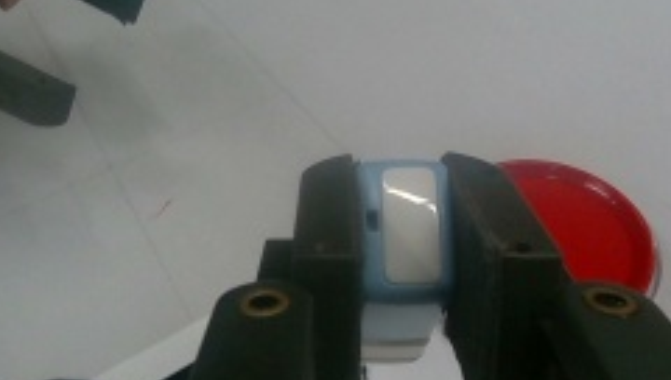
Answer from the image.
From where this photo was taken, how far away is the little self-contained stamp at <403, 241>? 9.1 centimeters.
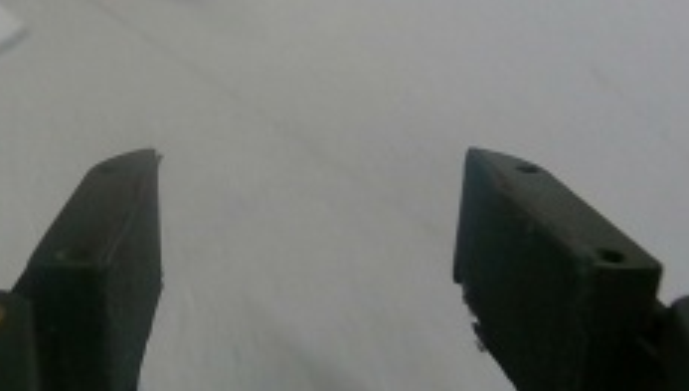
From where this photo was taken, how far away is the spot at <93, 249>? 6.9 centimeters.
